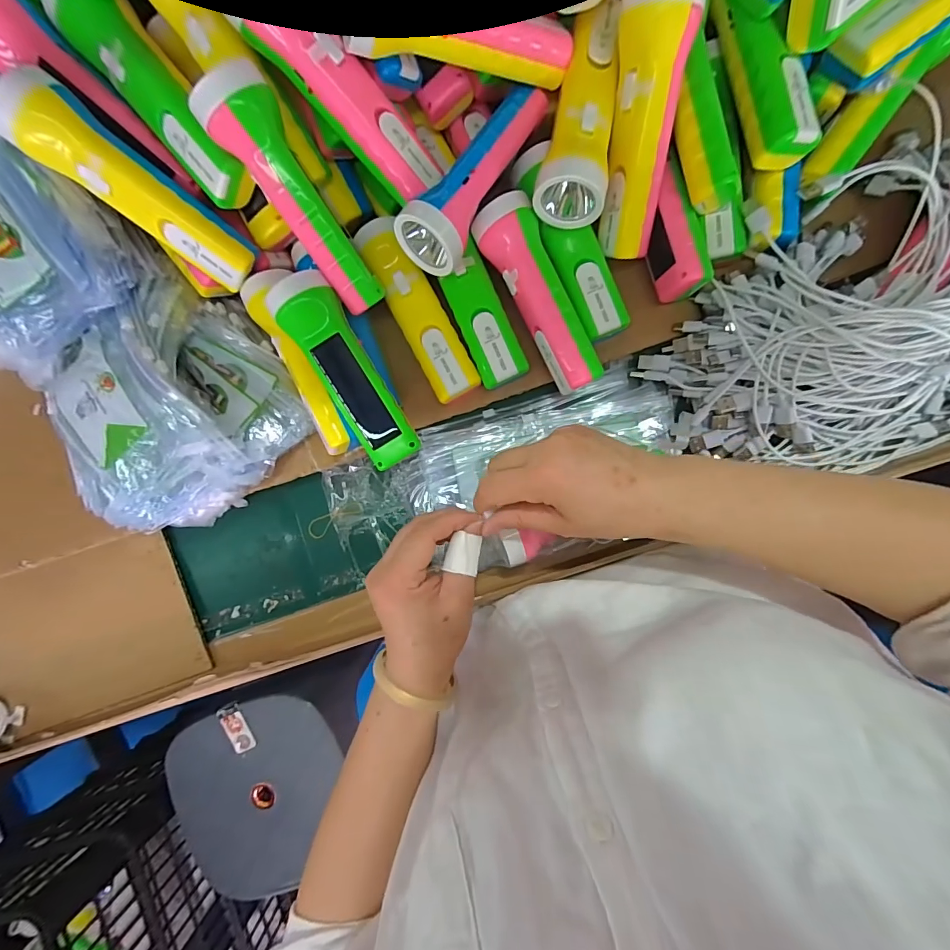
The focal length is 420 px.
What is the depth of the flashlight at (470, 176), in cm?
33.6
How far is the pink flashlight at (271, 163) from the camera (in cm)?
31.6
